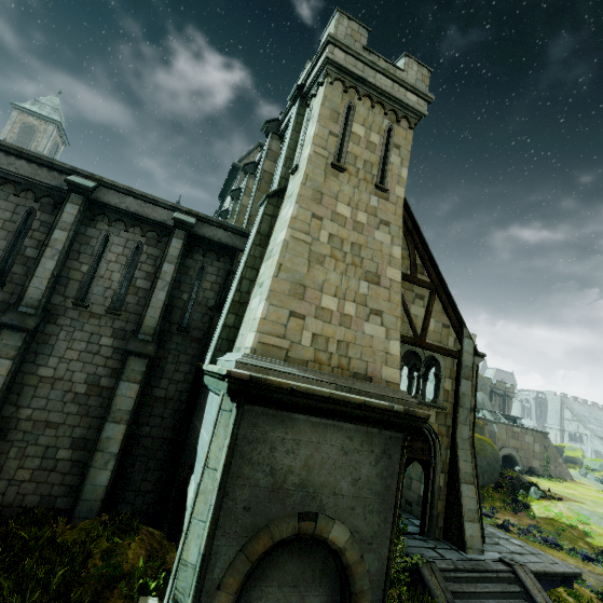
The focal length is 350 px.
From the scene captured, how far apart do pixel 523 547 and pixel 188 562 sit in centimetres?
1332

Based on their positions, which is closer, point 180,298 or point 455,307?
point 180,298

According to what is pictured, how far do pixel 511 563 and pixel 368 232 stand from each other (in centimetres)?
1149

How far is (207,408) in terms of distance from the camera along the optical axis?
948 cm

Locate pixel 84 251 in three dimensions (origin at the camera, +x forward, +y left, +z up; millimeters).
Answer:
(11064, 6994, 1627)

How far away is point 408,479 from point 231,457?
35.7 ft

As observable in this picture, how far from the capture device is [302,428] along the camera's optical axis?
25.7 ft

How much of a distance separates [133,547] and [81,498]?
2187 mm

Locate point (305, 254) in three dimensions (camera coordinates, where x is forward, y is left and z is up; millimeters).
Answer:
(9173, -126, 1289)

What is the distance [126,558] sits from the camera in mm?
7981

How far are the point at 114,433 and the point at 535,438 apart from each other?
4572 centimetres

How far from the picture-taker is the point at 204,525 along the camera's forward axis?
6756 mm

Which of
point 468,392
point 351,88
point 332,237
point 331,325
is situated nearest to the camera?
point 331,325

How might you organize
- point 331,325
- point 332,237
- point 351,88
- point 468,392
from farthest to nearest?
point 468,392
point 351,88
point 332,237
point 331,325

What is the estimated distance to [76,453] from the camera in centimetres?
1011

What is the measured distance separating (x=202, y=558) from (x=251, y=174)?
51.8 ft

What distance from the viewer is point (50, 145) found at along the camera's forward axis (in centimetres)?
4503

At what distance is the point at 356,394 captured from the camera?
339 inches

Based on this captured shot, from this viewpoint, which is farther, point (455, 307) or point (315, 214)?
point (455, 307)

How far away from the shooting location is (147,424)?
1100 cm

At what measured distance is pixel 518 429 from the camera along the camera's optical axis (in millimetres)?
39452

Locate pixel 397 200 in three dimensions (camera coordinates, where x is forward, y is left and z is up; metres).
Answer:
(10.99, -3.11, 3.29)

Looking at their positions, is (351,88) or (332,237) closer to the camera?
(332,237)
